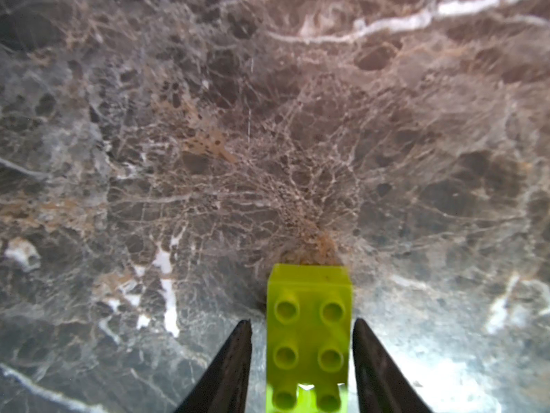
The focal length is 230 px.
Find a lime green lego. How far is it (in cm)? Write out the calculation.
Location: (309, 291)
Edges: (267, 338), (349, 339)
Size in pixels = sqrt((349 - 267)^2 + (339 - 338)^2) = 82 px
Real size: about 2.9 cm
Distance from the camera = focal length * real size / size in pixels = 230 * 2.9 / 82 = 8.1 cm
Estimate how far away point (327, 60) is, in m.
0.097
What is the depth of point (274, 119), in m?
0.099
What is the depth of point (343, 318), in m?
0.081
